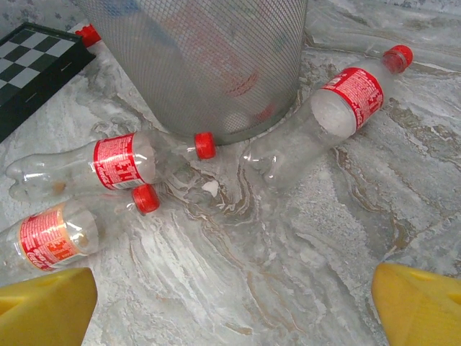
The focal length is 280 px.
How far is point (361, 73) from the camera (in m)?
0.293
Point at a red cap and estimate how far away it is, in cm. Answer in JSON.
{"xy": [145, 194], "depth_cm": 28.8}
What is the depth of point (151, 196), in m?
0.291
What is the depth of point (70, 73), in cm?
49.3
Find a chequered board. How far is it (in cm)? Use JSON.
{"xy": [32, 50], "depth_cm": 49.6}
